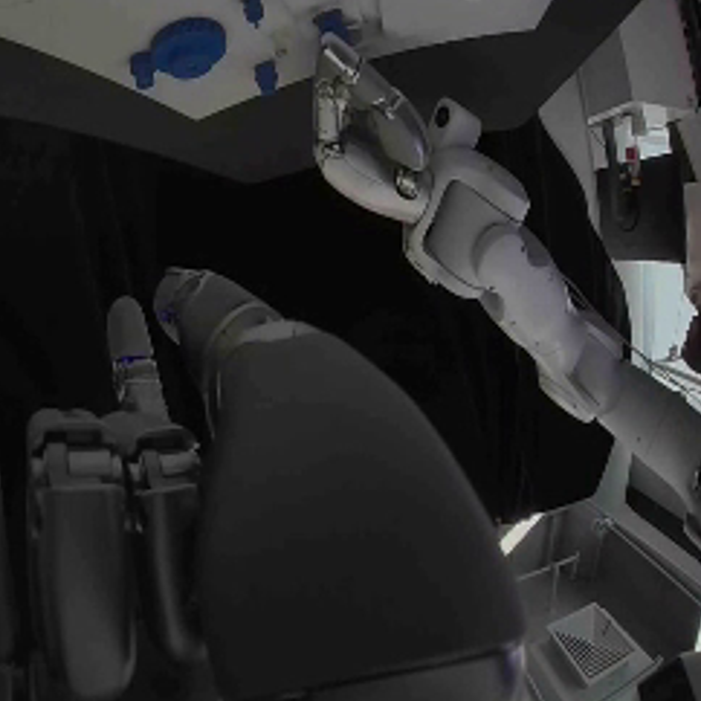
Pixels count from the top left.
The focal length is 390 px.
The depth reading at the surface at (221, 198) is 96.5 centimetres.
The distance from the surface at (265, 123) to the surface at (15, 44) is 36.7 centimetres.
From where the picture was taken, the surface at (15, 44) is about 16.5 centimetres away.
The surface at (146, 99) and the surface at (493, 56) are 39.3 centimetres apart.
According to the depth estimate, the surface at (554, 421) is 150.4 centimetres from the camera.
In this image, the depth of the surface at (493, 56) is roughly 41.1 centimetres.
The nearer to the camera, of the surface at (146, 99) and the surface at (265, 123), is the surface at (146, 99).
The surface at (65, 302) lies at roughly 61.8 centimetres from the camera.
